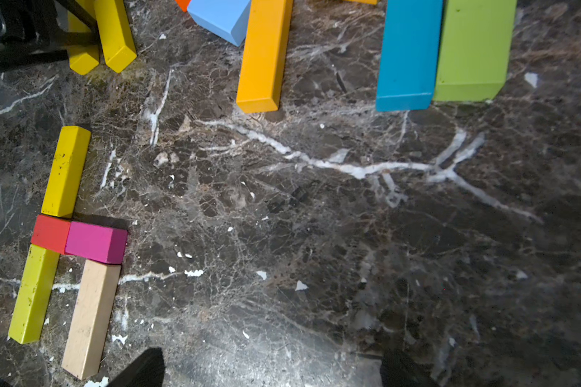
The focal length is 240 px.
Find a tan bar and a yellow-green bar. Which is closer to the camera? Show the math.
Tan bar: pixel (92, 321), depth ≈ 20.5 cm
Yellow-green bar: pixel (34, 295), depth ≈ 24.1 cm
Compare the depths: 20.5 < 24.1
Answer: tan bar
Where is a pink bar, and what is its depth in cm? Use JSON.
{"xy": [97, 242], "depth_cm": 21.5}
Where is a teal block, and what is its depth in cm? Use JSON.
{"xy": [408, 55], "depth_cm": 13.9}
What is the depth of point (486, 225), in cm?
12.7
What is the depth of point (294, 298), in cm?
15.9
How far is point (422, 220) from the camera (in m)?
0.138
